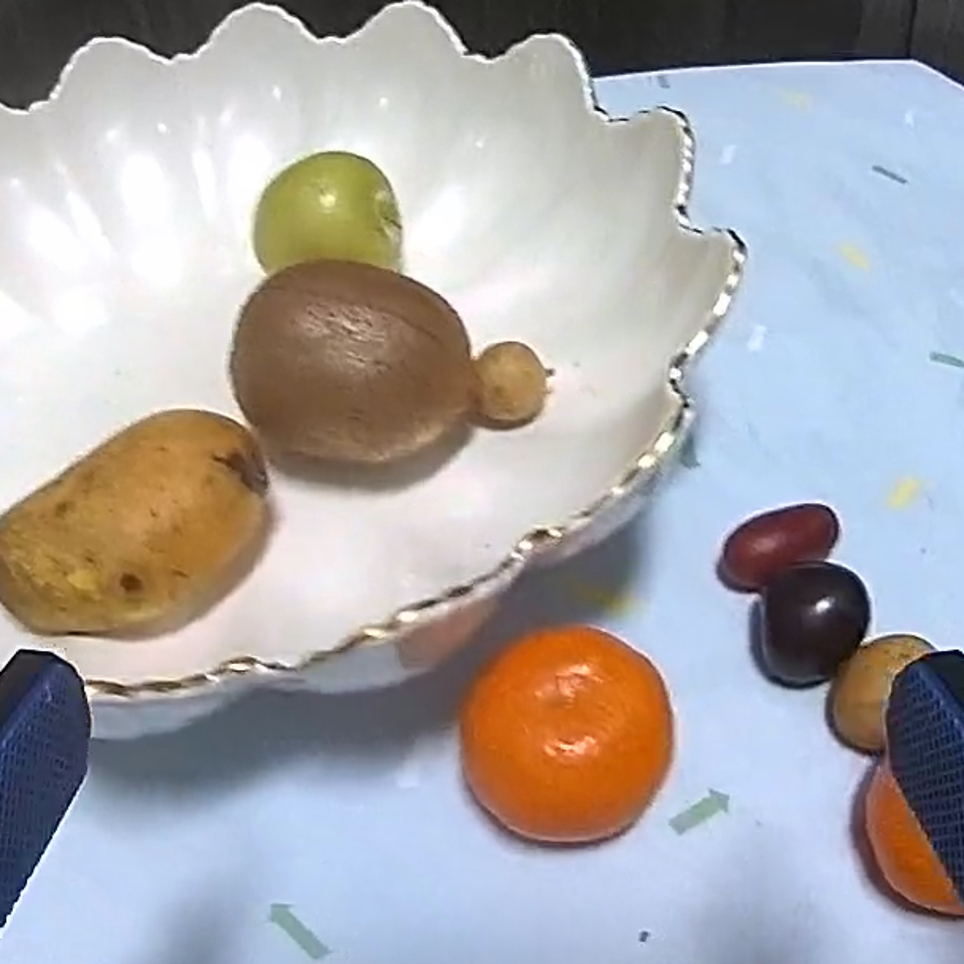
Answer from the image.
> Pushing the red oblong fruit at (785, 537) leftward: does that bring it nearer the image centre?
yes
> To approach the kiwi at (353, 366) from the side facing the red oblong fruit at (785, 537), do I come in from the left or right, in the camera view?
right
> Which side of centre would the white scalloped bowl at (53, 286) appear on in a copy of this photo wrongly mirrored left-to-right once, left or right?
right
